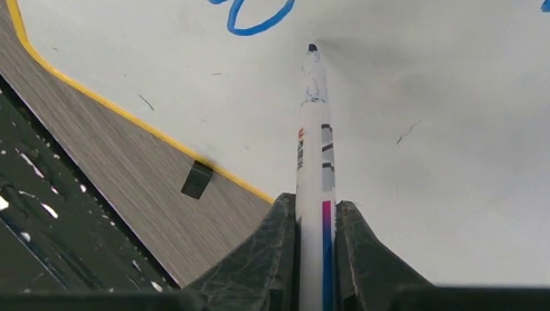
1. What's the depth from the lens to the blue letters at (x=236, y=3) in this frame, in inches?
It's about 7.1 inches away.
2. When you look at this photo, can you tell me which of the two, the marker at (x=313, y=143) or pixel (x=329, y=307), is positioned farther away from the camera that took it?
I think the marker at (x=313, y=143).
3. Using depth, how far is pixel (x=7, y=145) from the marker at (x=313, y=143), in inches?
It comes to 11.1 inches.
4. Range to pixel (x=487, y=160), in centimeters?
Close to 18.2 centimeters.
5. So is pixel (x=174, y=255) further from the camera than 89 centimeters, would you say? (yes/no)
no
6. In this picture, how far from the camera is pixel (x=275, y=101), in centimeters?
Roughly 22.1 centimeters from the viewpoint.
